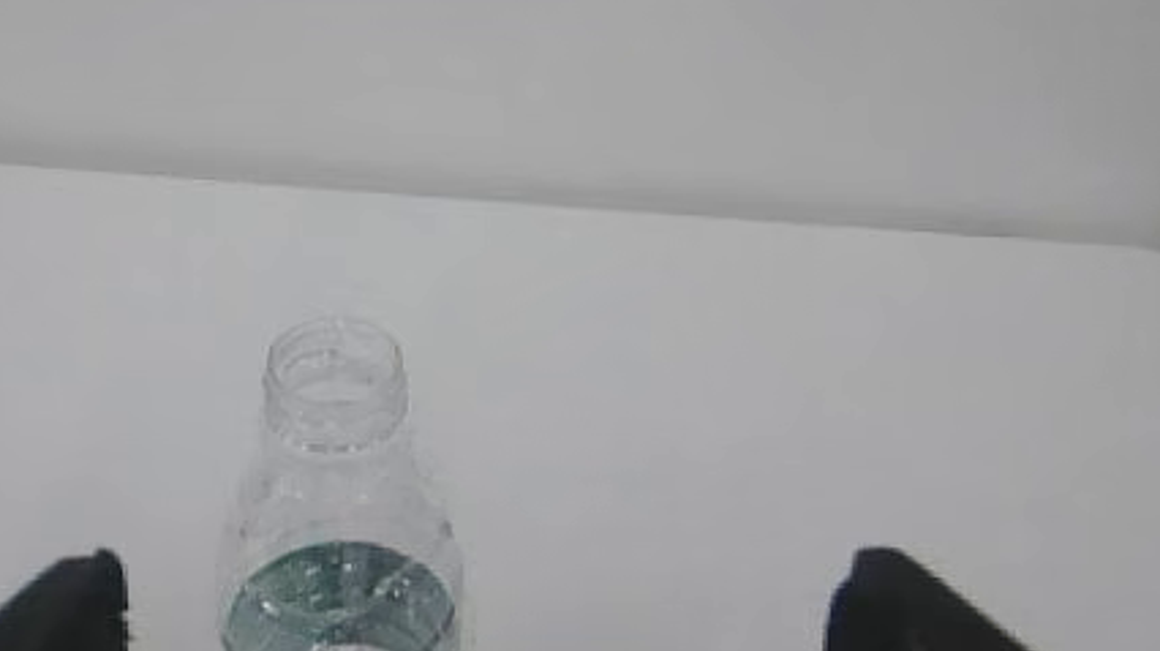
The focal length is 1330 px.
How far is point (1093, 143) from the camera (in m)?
0.595
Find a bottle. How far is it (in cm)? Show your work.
Location: (341, 638)
Edge pixels: (221, 596), (461, 596)
Apparent size = 461 − 221 = 240 px
Actual size ≈ 5.5 cm
Distance = focal length × actual size ÷ apparent size = 1330 × 5.5 ÷ 240 = 30.5 cm
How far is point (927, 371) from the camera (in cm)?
53.5
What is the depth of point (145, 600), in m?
0.432
